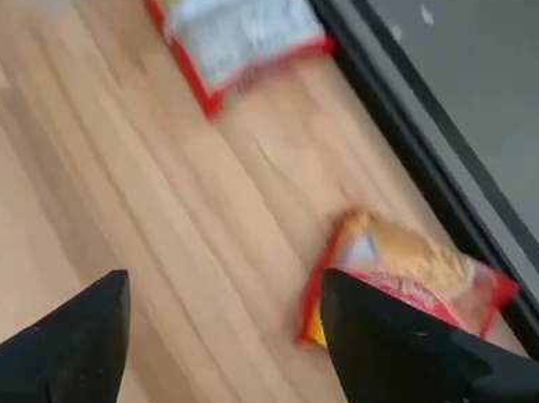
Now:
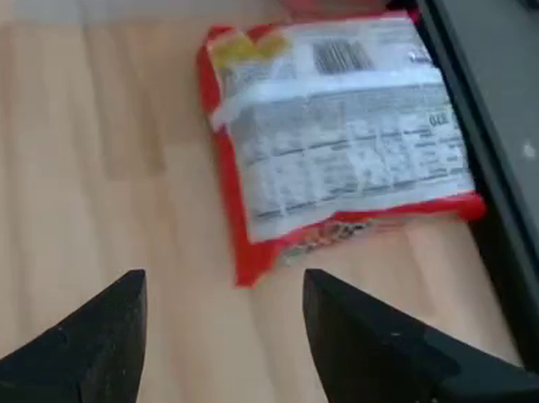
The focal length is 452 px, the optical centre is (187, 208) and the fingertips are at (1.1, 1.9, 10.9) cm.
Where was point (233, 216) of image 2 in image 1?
[193, 84]
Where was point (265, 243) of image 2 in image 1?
[215, 94]
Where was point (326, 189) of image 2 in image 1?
[237, 50]
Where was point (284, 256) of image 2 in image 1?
[227, 98]
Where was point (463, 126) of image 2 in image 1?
out of view
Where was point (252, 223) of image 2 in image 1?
[204, 82]
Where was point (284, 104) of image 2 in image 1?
[201, 10]
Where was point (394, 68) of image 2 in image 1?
out of view
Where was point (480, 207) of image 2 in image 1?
[329, 41]
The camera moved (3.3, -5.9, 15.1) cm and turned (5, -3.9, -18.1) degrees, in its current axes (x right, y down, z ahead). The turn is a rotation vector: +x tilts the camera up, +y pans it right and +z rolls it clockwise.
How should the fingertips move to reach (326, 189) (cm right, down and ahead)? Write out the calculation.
Match in image 1: (237, 50)
Lens distortion: small
Without the rotation = (237, 50) rotated by (-5, 3.9, 18.1) degrees = (307, 118)
Parallax in y = 118 - 189 = -71 px
Pixels from centre = 118 - 208 = -90 px
Depth = (focal length × move down - pixels from centre × move ahead) / parallax = (452 × (-5.9) - (-90) × 15.1) / (-71) = (-2666.8 - (-1359)) / (-71) = -1307.8 / (-71) = 18.4 cm
Right of the camera = (x - centre x) × depth / focal length = (326 - 187) × 18.4 / 452 = 5.7 cm
Down from the camera = (y - centre y) × depth / focal length = (189 - 208) × 18.4 / 452 = -0.8 cm
From the fingertips = (right, down, depth) - fingertips = (5.7, -0.8, 18.4) - (1.1, 1.9, 10.9) = (4.6, -2.7, 7.5) cm
Between the fingers? no
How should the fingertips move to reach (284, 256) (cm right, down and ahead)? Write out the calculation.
Match in image 1: (227, 98)
Lens distortion: small
Without the rotation = (227, 98) rotated by (-5, 3.9, 18.1) degrees = (283, 160)
Parallax in y = 160 - 256 = -96 px
Pixels from centre = 160 - 208 = -48 px
Depth = (focal length × move down - pixels from centre × move ahead) / parallax = (452 × (-5.9) - (-48) × 15.1) / (-96) = (-2666.8 - (-724.8)) / (-96) = -1942 / (-96) = 20.2 cm
Right of the camera = (x - centre x) × depth / focal length = (284 - 187) × 20.2 / 452 = 4.3 cm
Down from the camera = (y - centre y) × depth / focal length = (256 - 208) × 20.2 / 452 = 2.1 cm
From the fingertips = (right, down, depth) - fingertips = (4.3, 2.1, 20.2) - (1.1, 1.9, 10.9) = (3.2, 0.2, 9.3) cm
Between the fingers? no
